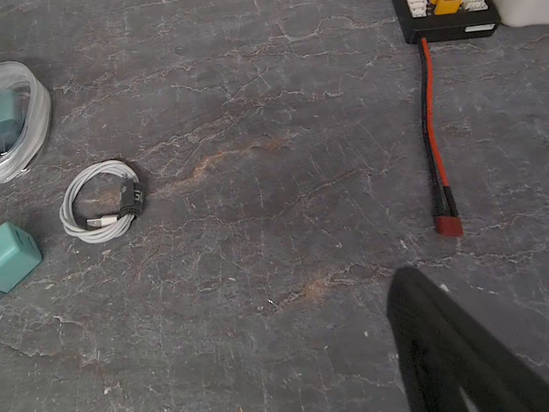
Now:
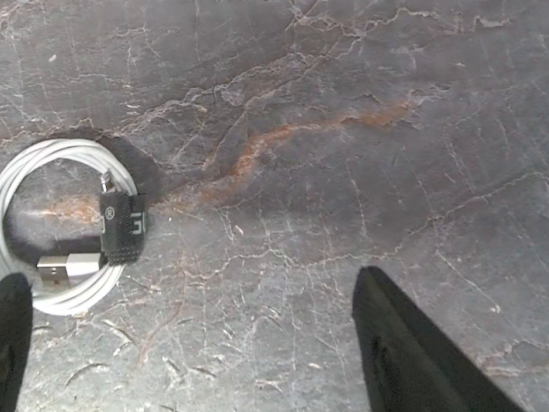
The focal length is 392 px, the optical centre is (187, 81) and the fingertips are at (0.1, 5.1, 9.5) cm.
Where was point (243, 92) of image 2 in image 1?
[199, 136]
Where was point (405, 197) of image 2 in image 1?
[285, 185]
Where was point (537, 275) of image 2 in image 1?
[363, 225]
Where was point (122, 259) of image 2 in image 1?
[129, 209]
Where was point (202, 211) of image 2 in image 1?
[174, 196]
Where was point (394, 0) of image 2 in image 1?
[280, 87]
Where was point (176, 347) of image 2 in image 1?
[155, 269]
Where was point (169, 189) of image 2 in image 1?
[157, 186]
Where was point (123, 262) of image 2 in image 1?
[130, 213]
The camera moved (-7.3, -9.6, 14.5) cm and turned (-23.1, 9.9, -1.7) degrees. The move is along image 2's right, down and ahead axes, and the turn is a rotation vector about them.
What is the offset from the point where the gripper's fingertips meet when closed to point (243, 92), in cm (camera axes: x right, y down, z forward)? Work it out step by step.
Same point in image 1: (199, 136)
Lens distortion: small
Without the rotation = (199, 136) rotated by (23.1, -9.9, 1.7) degrees = (130, -26)
Disparity in y = -26 - 92 = -118 px
Pixels from centre = -26 - 81 = -107 px
Depth = (focal length × move down - pixels from centre × move ahead) / disparity = (392 × (-9.6) - (-107) × 14.5) / (-118) = (-3763.2 - (-1551.5)) / (-118) = -2211.7 / (-118) = 18.7 cm
Right of the camera = (x - centre x) × depth / focal length = (243 - 187) × 18.7 / 392 = 2.7 cm
Down from the camera = (y - centre y) × depth / focal length = (92 - 81) × 18.7 / 392 = 0.5 cm
Offset = (right, down, depth) - fingertips = (2.7, 0.5, 18.7) - (0.1, 5.1, 9.5) = (2.6, -4.6, 9.2) cm
If I closed now, would that point be between the fingertips? no
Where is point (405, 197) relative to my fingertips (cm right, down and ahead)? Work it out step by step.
Same point in image 1: (285, 185)
Lens distortion: small
Without the rotation = (285, 185) rotated by (23.1, -9.9, 1.7) degrees = (212, 25)
Disparity in x = 212 - 405 = -193 px
Pixels from centre = 212 - 187 = 25 px
Depth = (focal length × move right - pixels from centre × move ahead) / disparity = (392 × (-7.3) - 25 × 14.5) / (-193) = (-2861.6 - 362.5) / (-193) = -3224.1 / (-193) = 16.7 cm
Right of the camera ≈ 9.3 cm
Down from the camera ≈ 4.6 cm
Offset = (right, down, depth) - fingertips = (9.3, 4.6, 16.7) - (0.1, 5.1, 9.5) = (9.2, -0.5, 7.2) cm
If I closed now, would that point be between the fingertips? no
